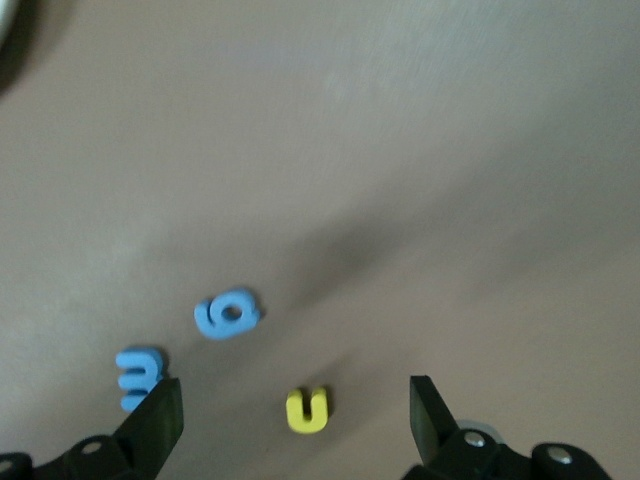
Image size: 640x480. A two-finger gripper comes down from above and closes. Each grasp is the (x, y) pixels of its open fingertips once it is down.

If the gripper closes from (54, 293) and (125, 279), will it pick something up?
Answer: No

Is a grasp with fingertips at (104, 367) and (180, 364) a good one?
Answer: Yes

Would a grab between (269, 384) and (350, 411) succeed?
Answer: Yes

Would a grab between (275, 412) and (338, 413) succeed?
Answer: Yes

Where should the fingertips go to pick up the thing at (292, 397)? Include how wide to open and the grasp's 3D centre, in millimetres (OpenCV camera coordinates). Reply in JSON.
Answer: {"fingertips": [[270, 410], [344, 406]], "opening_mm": 45, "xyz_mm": [-9, 101, 232]}

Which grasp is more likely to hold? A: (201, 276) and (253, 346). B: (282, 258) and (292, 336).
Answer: A

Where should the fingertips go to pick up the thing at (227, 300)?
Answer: [[210, 276], [244, 347]]

